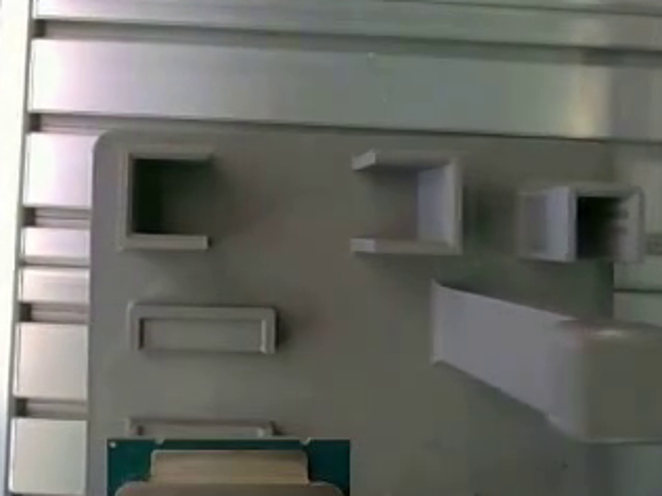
[request] How far is the grey tray at (241,250) to the spot at pixel (74,415) in millimetres?
[reply] 99 millimetres.
[request] Tell me how far into the scene the grey tray at (241,250) sits, measured from the camera. Give it in millimetres.
[reply] 341 millimetres.
[request] Which is closer to the camera if you compare the spot at pixel (508,337) and the spot at pixel (118,335)?
[reply] The spot at pixel (508,337).
[request] How much farther from the viewer is the spot at pixel (55,463) than the spot at pixel (273,494) in millimetres?
[reply] 191 millimetres.
[request] Let me check the distance from the spot at pixel (156,149) to the spot at pixel (273,494). Give it in millimetres.
[reply] 179 millimetres.
